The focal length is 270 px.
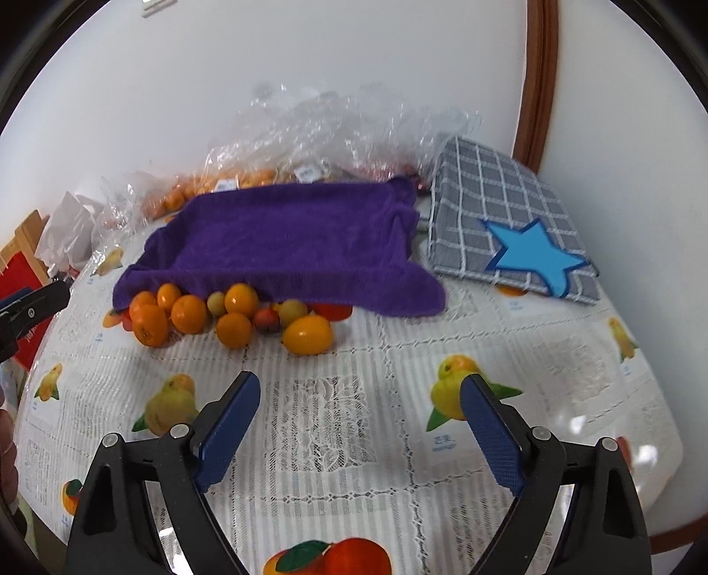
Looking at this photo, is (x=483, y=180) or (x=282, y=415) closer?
(x=282, y=415)

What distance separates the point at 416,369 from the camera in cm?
21.5

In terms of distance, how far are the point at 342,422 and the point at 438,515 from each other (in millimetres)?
98

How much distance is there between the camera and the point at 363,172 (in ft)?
1.375

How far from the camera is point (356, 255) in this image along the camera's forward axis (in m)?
0.310

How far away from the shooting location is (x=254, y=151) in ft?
1.419

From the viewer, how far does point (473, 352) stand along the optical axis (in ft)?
0.736

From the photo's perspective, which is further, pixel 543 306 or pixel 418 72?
pixel 418 72

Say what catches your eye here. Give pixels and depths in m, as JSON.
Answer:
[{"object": "blue star", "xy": [535, 251], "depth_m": 0.294}, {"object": "towel", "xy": [283, 239], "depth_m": 0.335}, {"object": "yellow-orange fruit", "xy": [307, 335], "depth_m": 0.212}]

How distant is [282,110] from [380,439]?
1.796ft

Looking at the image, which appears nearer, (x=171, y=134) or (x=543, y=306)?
(x=543, y=306)

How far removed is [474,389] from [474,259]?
0.711ft

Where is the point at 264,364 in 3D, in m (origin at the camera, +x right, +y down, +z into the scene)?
(-0.080, 0.053, 0.217)

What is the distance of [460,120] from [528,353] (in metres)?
0.390

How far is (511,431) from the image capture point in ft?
0.221

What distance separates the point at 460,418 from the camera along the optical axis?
181 mm

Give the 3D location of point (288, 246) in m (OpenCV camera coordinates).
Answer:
(-0.088, -0.069, 0.324)

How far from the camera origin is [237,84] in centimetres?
36.9
